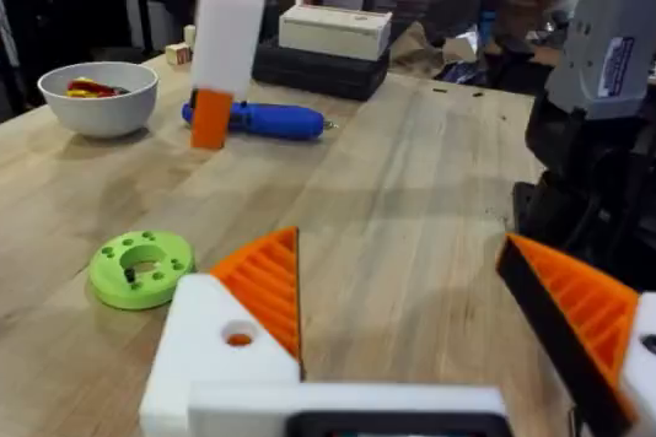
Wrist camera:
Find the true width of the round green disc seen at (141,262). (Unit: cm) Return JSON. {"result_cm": 8.5}
